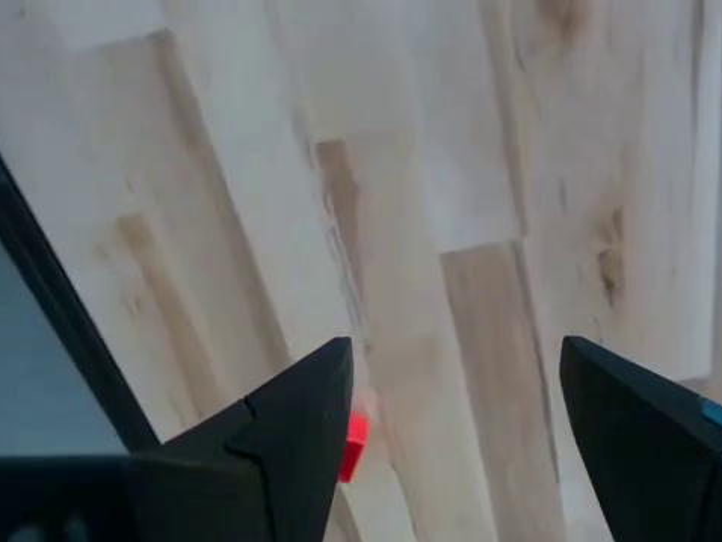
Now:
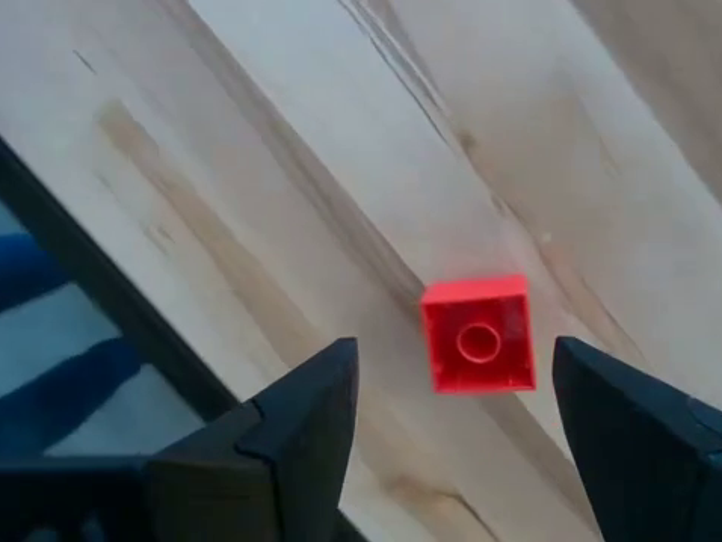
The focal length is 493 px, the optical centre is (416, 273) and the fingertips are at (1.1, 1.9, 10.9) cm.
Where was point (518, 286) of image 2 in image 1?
[363, 434]
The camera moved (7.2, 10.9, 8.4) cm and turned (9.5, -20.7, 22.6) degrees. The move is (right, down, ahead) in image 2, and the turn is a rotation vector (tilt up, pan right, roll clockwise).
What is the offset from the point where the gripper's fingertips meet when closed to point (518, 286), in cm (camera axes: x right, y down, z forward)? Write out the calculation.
Same point in image 1: (363, 434)
Lens distortion: small
Without the rotation = (363, 434) rotated by (-9.5, 20.7, -22.6) degrees = (637, 512)
Shift in y = 512 - 286 = 226 px
Pixels from centre = 512 - 273 = 239 px
Depth = (focal length · move down - pixels from centre · move ahead) / shift = (493 · 10.9 - 239 · 8.4) / 226 = (5373.7 - 2007.6) / 226 = 3366.1 / 226 = 14.9 cm
Right of the camera = (x - centre x) · depth / focal length = (518 - 416) · 14.9 / 493 = 3.1 cm
Down from the camera = (y - centre y) · depth / focal length = (286 - 273) · 14.9 / 493 = 0.4 cm
Offset = (right, down, depth) - fingertips = (3.1, 0.4, 14.9) - (1.1, 1.9, 10.9) = (2.0, -1.5, 4.0) cm
Between the fingers? no
